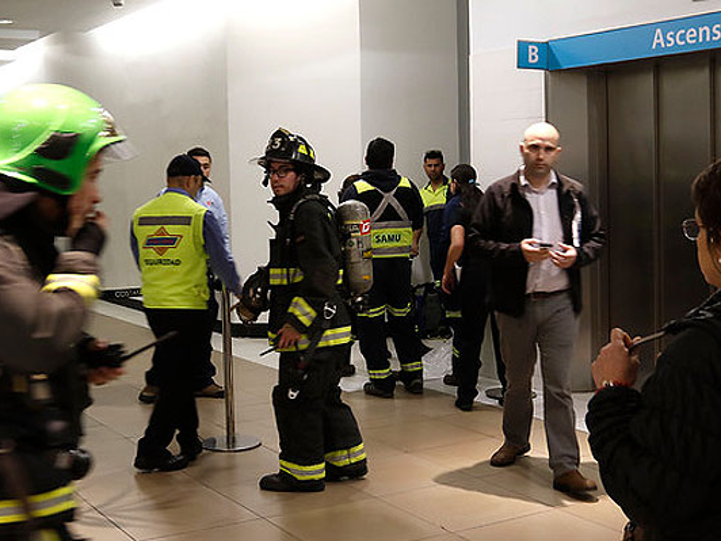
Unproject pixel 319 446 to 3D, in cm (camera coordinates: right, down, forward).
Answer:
(-21, 89, 541)

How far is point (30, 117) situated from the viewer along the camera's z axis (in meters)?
2.45

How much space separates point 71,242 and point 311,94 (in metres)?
7.78

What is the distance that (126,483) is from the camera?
561 cm

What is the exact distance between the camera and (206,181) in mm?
8043

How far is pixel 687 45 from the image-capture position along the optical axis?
6.26 m

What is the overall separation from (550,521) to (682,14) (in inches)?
125

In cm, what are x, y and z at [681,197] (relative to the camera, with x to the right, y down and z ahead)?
(201, -46, 683)

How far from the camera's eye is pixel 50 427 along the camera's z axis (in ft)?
7.75

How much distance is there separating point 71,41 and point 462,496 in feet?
37.8

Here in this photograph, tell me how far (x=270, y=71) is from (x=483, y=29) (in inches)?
132

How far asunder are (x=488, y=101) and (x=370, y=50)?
2426 millimetres

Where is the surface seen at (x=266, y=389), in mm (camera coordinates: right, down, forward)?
(-715, 905, 8102)

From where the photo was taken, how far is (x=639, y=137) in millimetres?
7049

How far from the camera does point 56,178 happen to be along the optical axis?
2.42m

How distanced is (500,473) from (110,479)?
208 cm

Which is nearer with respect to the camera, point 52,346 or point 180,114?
point 52,346

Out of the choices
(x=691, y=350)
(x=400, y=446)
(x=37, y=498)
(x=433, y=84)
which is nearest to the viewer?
(x=691, y=350)

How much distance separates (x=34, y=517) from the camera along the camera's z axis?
7.75 feet

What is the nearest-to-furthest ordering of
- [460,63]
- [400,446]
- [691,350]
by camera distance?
[691,350] → [400,446] → [460,63]

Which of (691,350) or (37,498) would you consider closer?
(691,350)

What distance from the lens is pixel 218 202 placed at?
770 cm

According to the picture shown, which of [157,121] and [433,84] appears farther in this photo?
[157,121]
